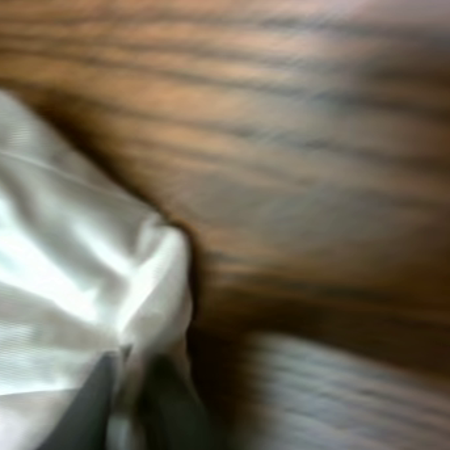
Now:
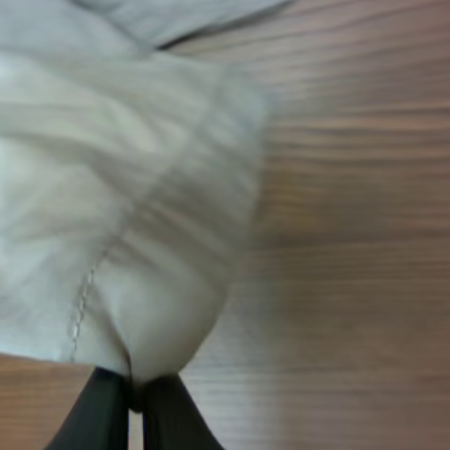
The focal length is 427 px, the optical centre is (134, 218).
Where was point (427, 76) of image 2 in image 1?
out of view
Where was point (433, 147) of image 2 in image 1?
out of view
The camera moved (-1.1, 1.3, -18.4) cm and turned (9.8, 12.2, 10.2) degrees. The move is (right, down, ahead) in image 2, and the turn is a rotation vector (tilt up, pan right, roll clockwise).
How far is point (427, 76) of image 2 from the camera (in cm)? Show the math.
In image 1: out of view, so can't triangulate
Estimated depth ~ 22.6 cm
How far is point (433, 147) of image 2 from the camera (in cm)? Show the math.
In image 1: out of view, so can't triangulate
Estimated depth ~ 23.2 cm
